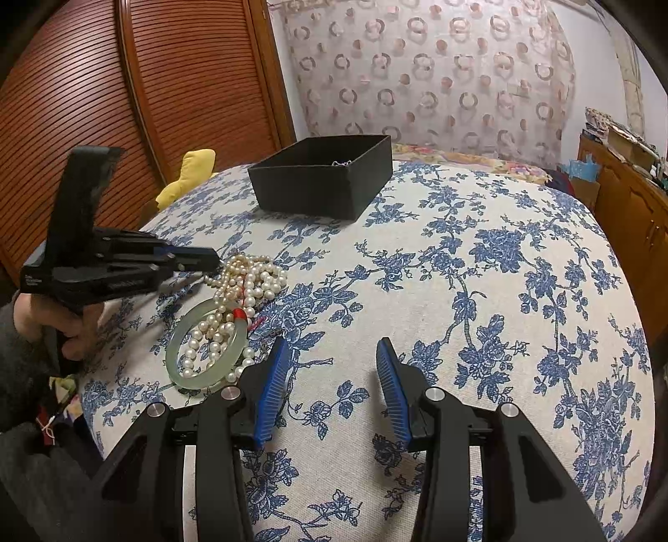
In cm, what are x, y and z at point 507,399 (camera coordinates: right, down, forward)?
(9.2, 6.2, 10.2)

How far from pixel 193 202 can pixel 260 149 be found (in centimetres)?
97.1

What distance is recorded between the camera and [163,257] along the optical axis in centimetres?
15.9

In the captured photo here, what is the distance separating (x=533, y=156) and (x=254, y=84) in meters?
1.992

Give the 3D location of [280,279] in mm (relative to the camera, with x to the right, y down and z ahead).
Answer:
(-39, -2, 192)

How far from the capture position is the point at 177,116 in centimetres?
71.0

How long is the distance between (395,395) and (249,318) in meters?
0.122

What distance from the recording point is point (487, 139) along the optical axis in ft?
4.876

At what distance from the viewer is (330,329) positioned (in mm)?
158

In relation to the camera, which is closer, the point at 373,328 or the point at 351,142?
the point at 373,328

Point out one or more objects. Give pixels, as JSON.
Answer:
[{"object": "pale green bangle", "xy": [201, 355]}]

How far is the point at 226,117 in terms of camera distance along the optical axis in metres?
0.925

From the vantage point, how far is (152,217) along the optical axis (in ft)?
1.865

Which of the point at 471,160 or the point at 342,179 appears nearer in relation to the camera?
the point at 342,179

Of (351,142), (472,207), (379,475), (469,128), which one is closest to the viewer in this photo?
(379,475)

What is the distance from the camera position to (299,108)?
1.947m

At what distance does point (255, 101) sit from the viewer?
1.039 meters

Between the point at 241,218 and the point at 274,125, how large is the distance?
4.046ft
